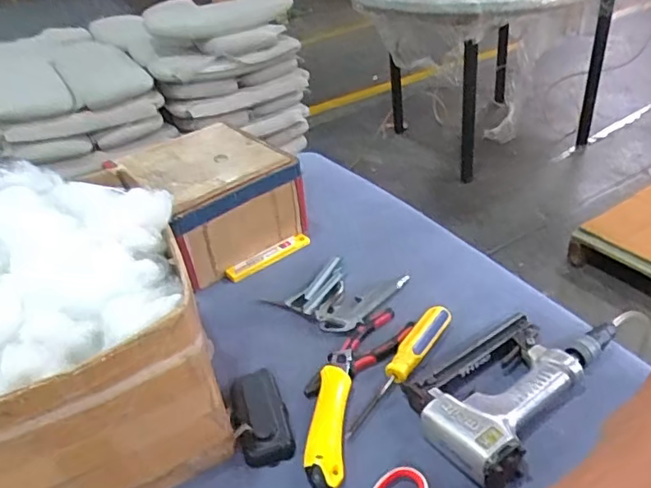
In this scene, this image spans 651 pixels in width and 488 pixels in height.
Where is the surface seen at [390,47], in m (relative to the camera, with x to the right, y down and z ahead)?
(0.248, -0.758, 2.143)

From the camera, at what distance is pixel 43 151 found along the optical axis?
1.502 m

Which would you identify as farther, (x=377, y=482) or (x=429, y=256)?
(x=429, y=256)

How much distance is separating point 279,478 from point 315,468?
0.122ft

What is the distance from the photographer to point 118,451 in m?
0.471

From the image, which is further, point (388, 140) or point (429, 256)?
point (388, 140)

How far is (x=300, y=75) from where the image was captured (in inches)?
69.82

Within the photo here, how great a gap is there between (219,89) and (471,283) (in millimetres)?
1154

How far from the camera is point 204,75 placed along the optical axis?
159.7cm

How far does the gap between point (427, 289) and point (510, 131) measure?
75.60 inches

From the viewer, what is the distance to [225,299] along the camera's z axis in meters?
0.734

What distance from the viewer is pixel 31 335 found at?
0.427 m

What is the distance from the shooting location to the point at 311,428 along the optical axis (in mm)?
555

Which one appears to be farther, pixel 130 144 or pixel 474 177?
pixel 474 177

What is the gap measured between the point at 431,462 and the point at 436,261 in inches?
12.51

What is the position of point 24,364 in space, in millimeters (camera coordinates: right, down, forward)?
(-227, 91, 419)

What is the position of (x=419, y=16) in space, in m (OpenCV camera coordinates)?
(0.337, -0.813, 1.990)

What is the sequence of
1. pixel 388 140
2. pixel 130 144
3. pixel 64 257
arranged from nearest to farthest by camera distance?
pixel 64 257
pixel 130 144
pixel 388 140

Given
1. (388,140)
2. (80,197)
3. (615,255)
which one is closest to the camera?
(80,197)

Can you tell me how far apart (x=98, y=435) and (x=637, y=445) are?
0.388m

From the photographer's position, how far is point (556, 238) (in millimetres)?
2014

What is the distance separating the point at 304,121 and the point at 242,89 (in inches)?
9.40

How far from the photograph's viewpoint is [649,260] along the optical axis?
5.922ft
